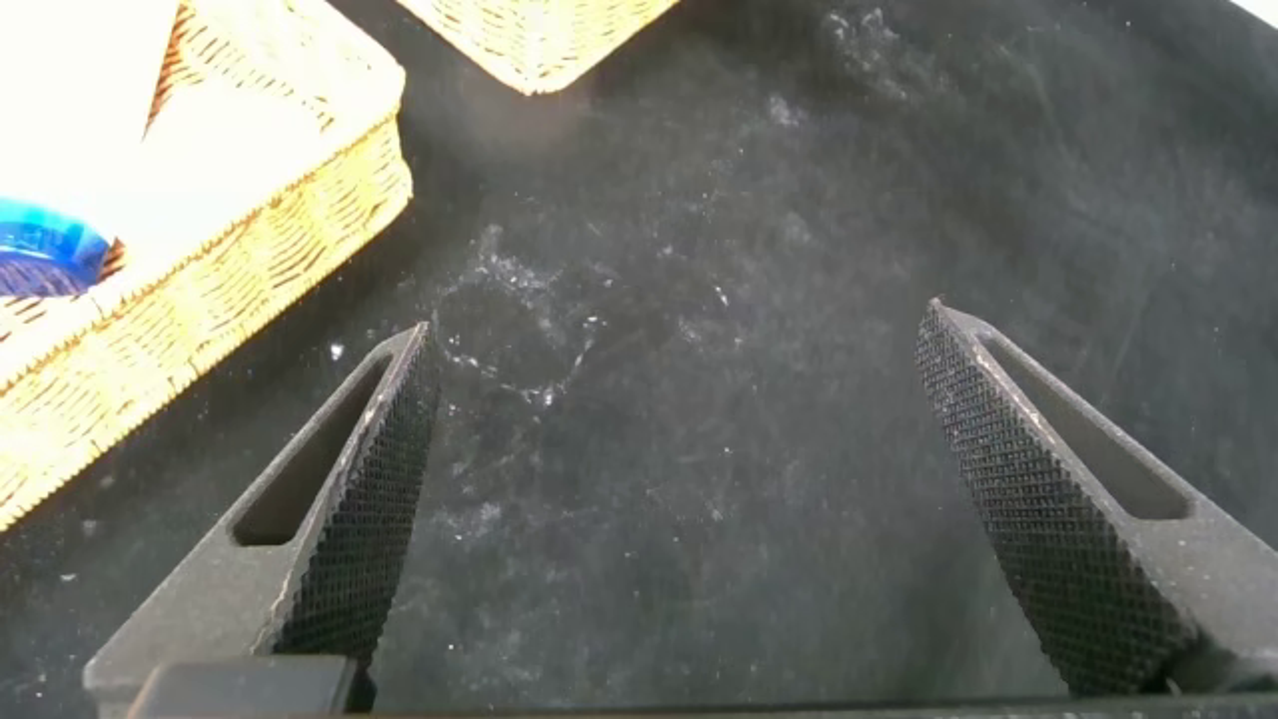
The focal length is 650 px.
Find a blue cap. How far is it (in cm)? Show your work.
Pixel: (54, 248)
Opposite edges: (54, 212), (54, 294)
Size in the image = 294 - 212 = 82 px
Real size ≈ 3.1 cm
Depth = focal length * real size / size in the image = 650 * 3.1 / 82 = 24.6 cm
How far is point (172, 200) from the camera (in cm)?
27.9
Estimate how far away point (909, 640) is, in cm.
26.5
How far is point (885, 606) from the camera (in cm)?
27.0
